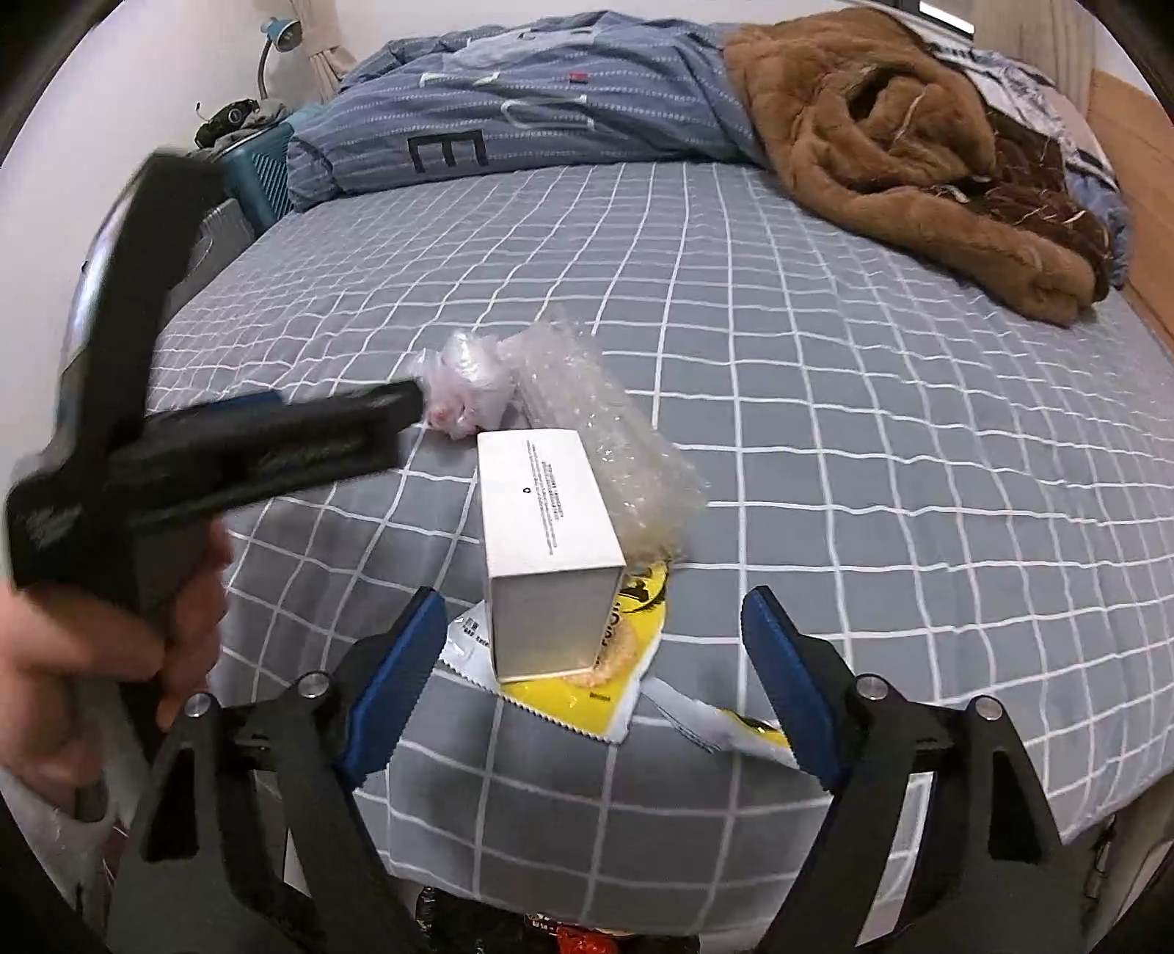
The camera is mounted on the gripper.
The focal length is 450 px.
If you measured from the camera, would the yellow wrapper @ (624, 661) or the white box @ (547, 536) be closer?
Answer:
The white box
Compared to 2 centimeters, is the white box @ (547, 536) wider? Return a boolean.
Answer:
True
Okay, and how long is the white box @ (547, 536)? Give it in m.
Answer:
About 0.096 meters
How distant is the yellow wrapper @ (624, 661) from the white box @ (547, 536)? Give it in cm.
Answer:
About 7.1 centimeters
